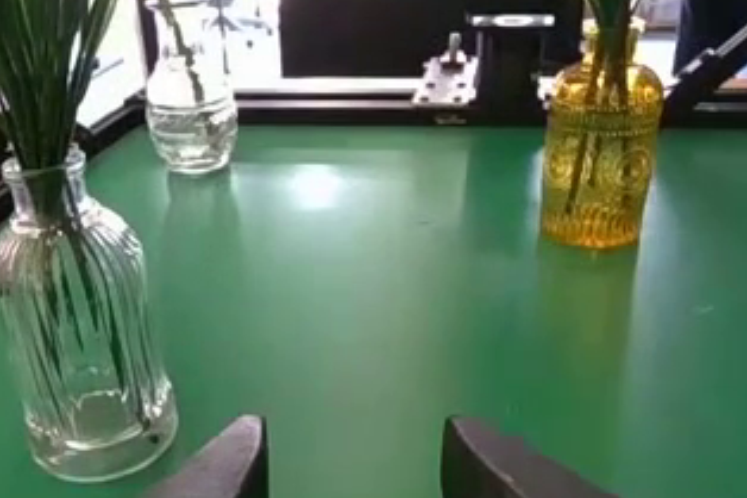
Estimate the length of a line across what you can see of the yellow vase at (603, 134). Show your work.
True span ≈ 6.2 cm
Opposite edges: (547, 126), (655, 142)
Apparent span = √((655 − 547)² + (142 − 126)²) = 109 px
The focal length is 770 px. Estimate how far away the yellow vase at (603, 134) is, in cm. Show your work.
Depth = focal length × true span / apparent span = 770 × 6.2 / 109 = 43.8 cm
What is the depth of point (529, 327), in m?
0.397
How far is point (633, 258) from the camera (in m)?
0.457
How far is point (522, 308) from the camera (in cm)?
41.4
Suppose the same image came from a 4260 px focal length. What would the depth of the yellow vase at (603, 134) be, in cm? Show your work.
Depth = focal length × true span / apparent span = 4260 × 6.2 / 109 = 242.3 cm
